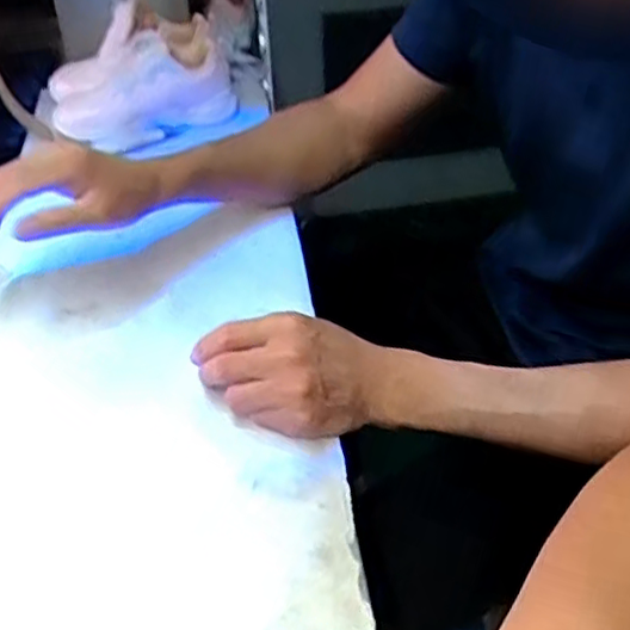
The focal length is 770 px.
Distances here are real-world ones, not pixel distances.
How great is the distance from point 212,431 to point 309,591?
0.484 feet

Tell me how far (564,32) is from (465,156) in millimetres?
1309

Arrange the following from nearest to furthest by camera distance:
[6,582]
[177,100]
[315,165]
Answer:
[6,582] → [315,165] → [177,100]

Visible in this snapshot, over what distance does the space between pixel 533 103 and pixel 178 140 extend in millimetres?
462

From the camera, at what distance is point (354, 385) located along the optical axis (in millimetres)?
547

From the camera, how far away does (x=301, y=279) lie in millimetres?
690

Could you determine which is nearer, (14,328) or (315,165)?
(14,328)

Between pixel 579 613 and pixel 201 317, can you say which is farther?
pixel 201 317

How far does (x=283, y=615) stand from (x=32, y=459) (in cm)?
21.7

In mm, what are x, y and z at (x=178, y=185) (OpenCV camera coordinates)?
(-117, -111, 657)

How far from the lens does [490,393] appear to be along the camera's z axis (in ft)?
1.787

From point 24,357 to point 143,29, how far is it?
0.472 m

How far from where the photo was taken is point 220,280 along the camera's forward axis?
2.246ft

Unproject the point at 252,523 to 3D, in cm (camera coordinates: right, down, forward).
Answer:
(-4.0, 13.3, 49.3)

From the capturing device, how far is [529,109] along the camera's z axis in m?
0.589

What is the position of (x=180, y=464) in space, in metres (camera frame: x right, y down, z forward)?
(-0.093, 0.104, 0.534)

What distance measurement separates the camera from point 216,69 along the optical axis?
35.85 inches

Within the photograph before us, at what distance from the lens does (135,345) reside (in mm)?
634

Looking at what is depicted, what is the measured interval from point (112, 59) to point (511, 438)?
0.656m

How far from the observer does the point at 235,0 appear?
104.8 cm

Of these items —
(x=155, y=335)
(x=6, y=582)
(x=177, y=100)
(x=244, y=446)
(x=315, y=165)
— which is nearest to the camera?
(x=6, y=582)

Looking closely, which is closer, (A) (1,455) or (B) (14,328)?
(A) (1,455)

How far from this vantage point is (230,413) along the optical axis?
56.3 centimetres
